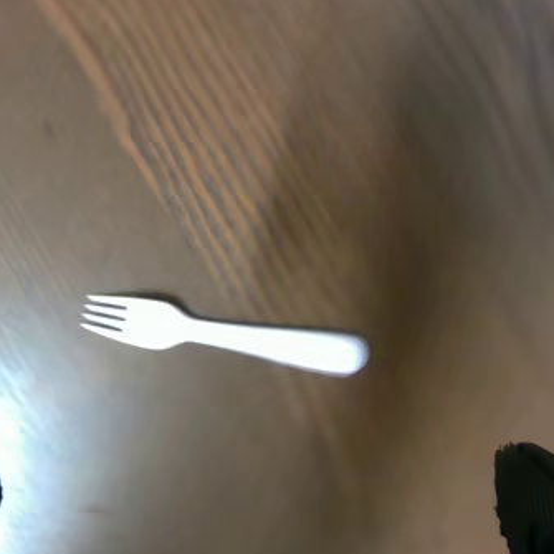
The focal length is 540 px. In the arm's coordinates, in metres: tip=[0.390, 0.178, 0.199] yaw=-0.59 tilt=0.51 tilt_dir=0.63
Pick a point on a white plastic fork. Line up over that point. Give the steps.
White plastic fork: pixel (146, 323)
Spot straight below the gripper: (166, 349)
Offset right in the picture ≈ -0.011 m
Offset up in the picture ≈ 0.014 m
Picture right, in the arm's axes = (cos(yaw), sin(yaw)) = (cos(-0.59), sin(-0.59)) = (0.831, -0.556)
Picture up, in the arm's axes = (-sin(yaw), cos(yaw)) = (0.556, 0.831)
Move = offset right × picture right + offset up × picture up = -0.011 × (0.831, -0.556) + 0.014 × (0.556, 0.831) = (-0.001, 0.018) m
New position = tip + move = (0.390, 0.178) + (-0.001, 0.018) = (0.389, 0.196) m
Distance to move = √((-0.001)² + 0.018²) = 0.018 m
Lined up already (within 0.02 m)? 0.018 < 0.02, so yes
